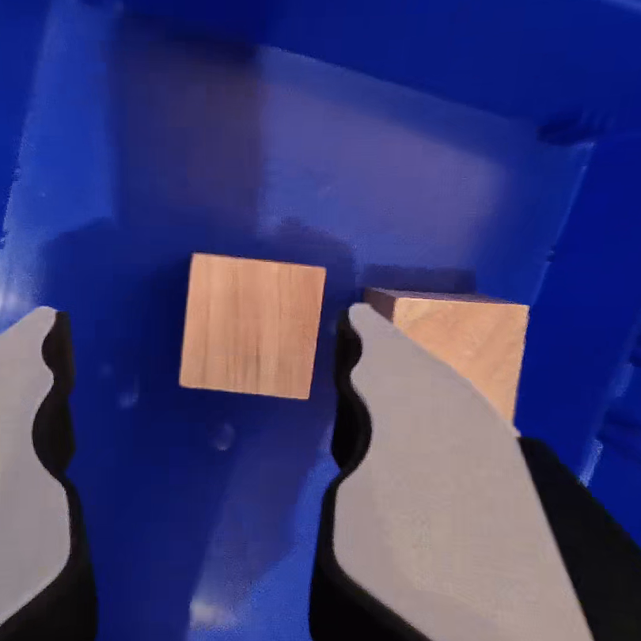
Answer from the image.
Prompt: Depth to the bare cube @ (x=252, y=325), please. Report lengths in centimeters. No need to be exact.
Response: The camera is 18cm from the bare cube @ (x=252, y=325).

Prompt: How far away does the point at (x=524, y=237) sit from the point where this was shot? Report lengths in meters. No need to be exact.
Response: Approximately 0.24m.

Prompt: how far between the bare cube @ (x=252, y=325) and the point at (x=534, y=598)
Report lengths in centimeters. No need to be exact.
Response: Approximately 12cm.

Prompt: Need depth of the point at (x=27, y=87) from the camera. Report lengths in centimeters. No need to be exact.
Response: Roughly 19cm from the viewpoint.

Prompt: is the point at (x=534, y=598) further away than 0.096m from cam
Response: No

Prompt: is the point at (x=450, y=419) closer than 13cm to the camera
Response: Yes

